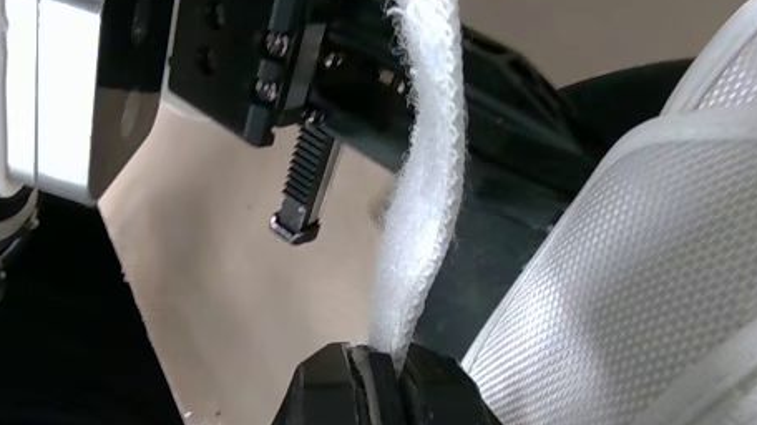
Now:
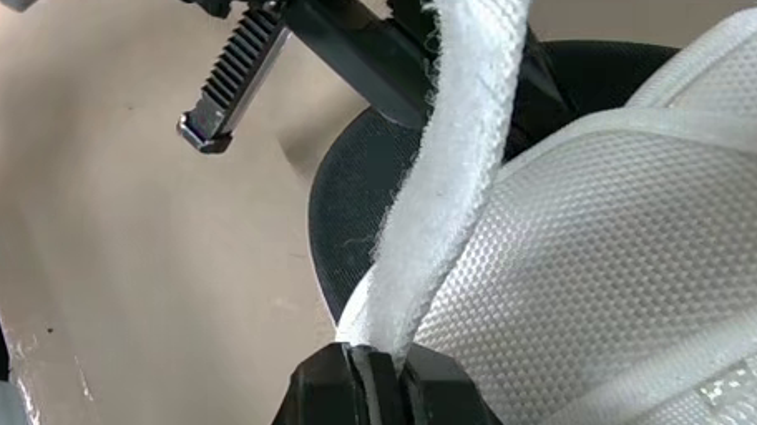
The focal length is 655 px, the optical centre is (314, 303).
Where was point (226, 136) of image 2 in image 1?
[314, 226]
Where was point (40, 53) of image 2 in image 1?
[174, 172]
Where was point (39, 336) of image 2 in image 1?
[210, 419]
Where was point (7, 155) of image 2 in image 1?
[163, 264]
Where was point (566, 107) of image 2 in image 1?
[604, 148]
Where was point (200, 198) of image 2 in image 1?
[315, 278]
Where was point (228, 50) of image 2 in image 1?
[300, 156]
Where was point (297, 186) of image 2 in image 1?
hidden
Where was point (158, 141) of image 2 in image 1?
[274, 233]
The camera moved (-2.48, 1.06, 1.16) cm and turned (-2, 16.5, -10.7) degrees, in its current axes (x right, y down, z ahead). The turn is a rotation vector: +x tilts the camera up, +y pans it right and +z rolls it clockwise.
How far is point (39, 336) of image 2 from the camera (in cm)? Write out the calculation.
Match in image 1: (210, 419)
Lens distortion: small
Corrected for the turn = (210, 419) rotated by (2, -16.5, 10.7) degrees = (-17, 364)
Disparity in x = -17 − 39 = -56 px
Pixels from centre = -17 − 314 = -331 px
Depth = (focal length × move right − pixels from centre × move ahead) / disparity = (655 × (-2.48) − (-331) × 1.16) / (-56) = (-1624.4 − (-383.96)) / (-56) = -1240.44 / (-56) = 22.2 cm
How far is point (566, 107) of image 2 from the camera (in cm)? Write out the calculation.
Match in image 1: (604, 148)
Lens distortion: small
Corrected for the turn = (604, 148) rotated by (2, -16.5, 10.7) degrees = (424, 173)
Disparity in x = 424 − 566 = -142 px
Pixels from centre = 424 − 314 = 110 px
Depth = (focal length × move right − pixels from centre × move ahead) / disparity = (655 × (-2.48) − 110 × 1.16) / (-142) = (-1624.4 − 127.6) / (-142) = -1752 / (-142) = 12.3 cm
